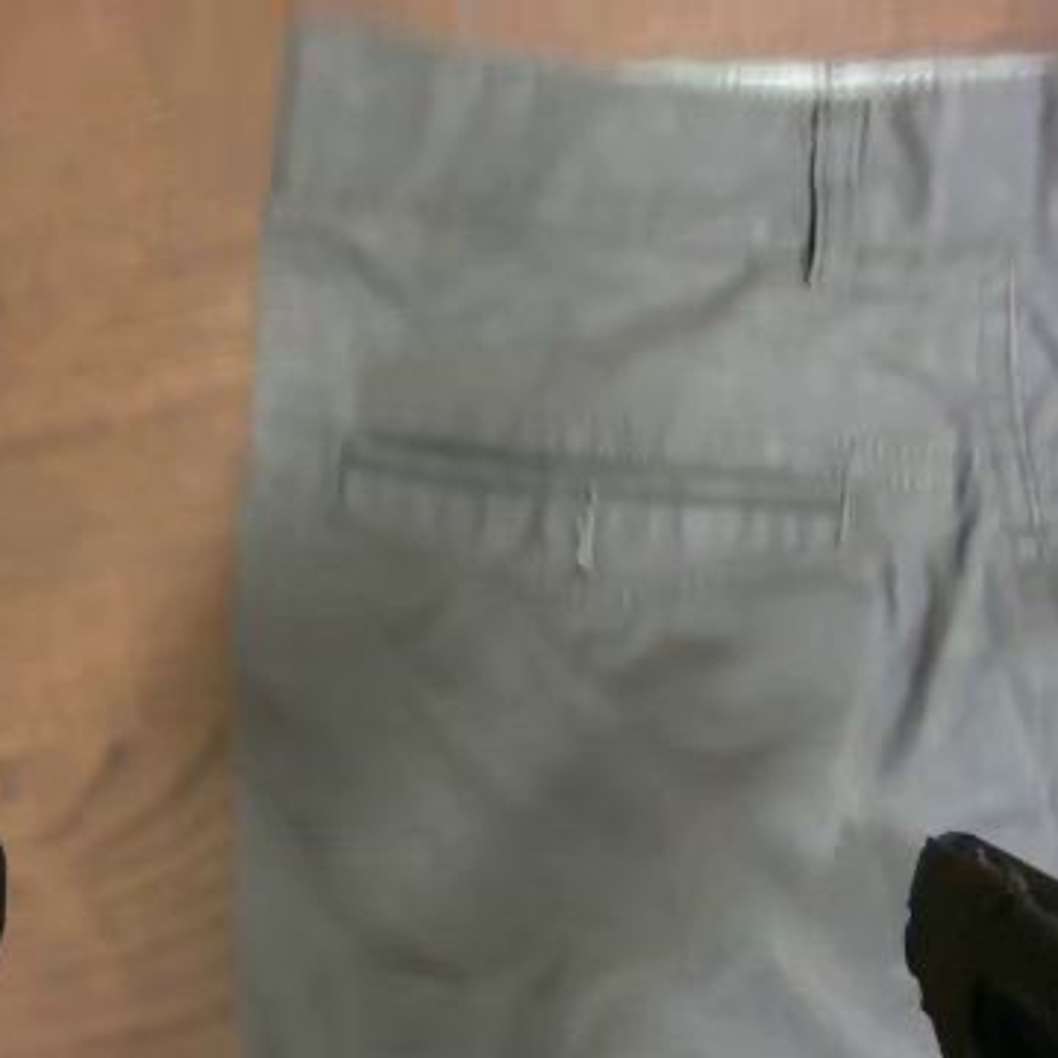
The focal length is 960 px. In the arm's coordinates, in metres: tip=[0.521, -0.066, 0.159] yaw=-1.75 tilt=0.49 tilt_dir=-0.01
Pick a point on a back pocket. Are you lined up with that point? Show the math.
Back pocket: at (580, 524)
Going straight down, the gripper lands at: (512, 673)
Error right in the image: about 0.018 m
Error up in the image: about 0.040 m
Image right, in the arm's axes = (cos(yaw), sin(yaw)) = (cos(-1.75), sin(-1.75)) = (-0.178, -0.984)
Image up, in the arm's axes = (-sin(yaw), cos(yaw)) = (0.984, -0.178)
Move = error right * image right + error up * image up = 0.018 * (-0.178, -0.984) + 0.040 * (0.984, -0.178) = (0.036, -0.025) m
Goal = tip + move = (0.521, -0.066) + (0.036, -0.025) = (0.557, -0.091) m
Length of the move = sqrt(0.036^2 + (-0.025)^2) = 0.044 m
Lined up (within 0.02 m)? 0.044 >= 0.02, so no
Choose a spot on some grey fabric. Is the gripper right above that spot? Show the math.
Grey fabric: at (821, 509)
Going straight down, the gripper lands at: (512, 673)
Error right in the image: about 0.080 m
Error up in the image: about 0.044 m
Image right, in the arm's axes = (cos(yaw), sin(yaw)) = (cos(-1.75), sin(-1.75)) = (-0.178, -0.984)
Image up, in the arm's axes = (-sin(yaw), cos(yaw)) = (0.984, -0.178)
Move = error right * image right + error up * image up = 0.080 * (-0.178, -0.984) + 0.044 * (0.984, -0.178) = (0.029, -0.087) m
Goal = tip + move = (0.521, -0.066) + (0.029, -0.087) = (0.550, -0.153) m
Length of the move = sqrt(0.029^2 + (-0.087)^2) = 0.092 m
Lined up (within 0.02 m)? 0.092 >= 0.02, so no
